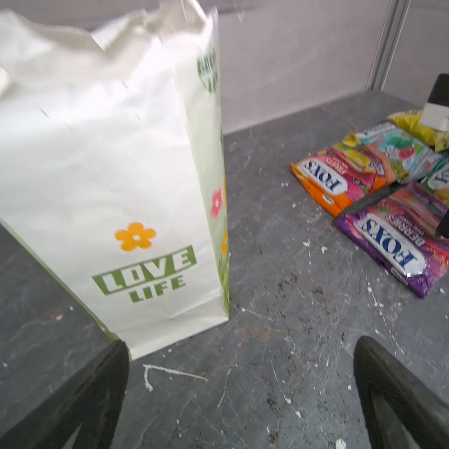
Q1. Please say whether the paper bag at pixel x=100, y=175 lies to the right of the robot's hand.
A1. no

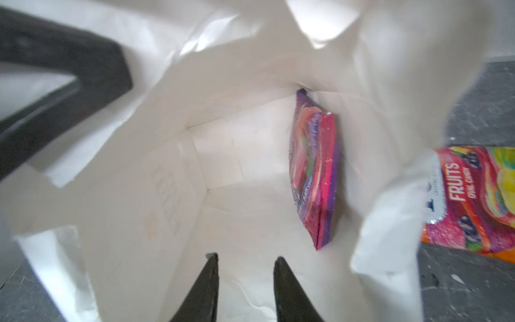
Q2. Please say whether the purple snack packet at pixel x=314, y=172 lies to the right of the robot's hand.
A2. yes

